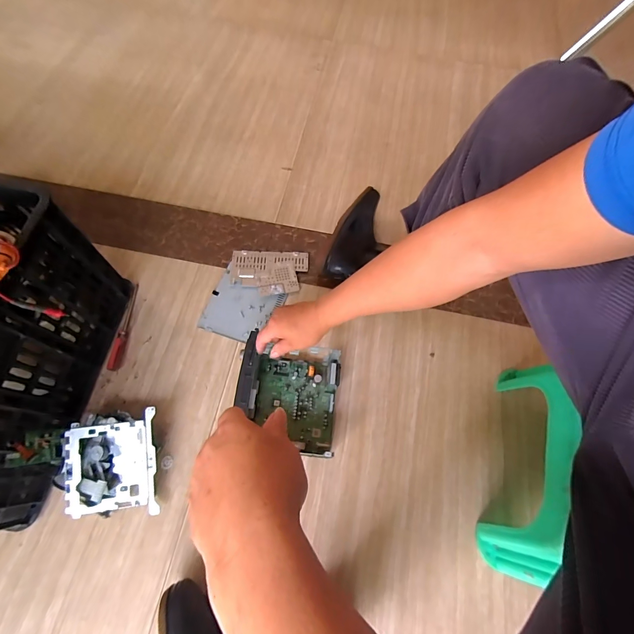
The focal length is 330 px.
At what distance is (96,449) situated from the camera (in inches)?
23.49

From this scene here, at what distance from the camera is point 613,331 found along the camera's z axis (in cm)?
33.5

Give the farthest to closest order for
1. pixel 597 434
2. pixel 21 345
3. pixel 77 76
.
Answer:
1. pixel 77 76
2. pixel 21 345
3. pixel 597 434

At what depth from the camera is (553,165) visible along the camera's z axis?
282 millimetres

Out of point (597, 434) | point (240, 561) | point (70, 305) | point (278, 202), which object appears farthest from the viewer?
point (278, 202)

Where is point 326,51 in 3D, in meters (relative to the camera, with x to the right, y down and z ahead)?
(0.034, -0.922, 1.162)

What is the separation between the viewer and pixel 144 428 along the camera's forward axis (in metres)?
0.590

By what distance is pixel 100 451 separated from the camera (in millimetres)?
597

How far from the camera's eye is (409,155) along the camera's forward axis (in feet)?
3.193

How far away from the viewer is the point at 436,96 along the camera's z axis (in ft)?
3.578

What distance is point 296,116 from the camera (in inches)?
40.19

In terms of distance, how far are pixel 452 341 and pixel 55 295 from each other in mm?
748

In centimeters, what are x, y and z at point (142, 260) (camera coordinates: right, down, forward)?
(-41.8, -13.5, 79.9)

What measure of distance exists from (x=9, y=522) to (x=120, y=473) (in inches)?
7.04

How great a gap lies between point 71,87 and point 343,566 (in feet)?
4.711

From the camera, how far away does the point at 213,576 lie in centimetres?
17.5

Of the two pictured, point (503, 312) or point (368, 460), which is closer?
point (368, 460)

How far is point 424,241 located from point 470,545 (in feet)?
1.783

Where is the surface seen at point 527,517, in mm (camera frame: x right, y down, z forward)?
(377, 359, 596)

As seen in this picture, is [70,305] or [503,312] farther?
[503,312]

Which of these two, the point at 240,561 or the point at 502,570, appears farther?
the point at 502,570

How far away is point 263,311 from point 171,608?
0.519 meters

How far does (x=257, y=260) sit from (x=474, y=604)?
76.3 centimetres
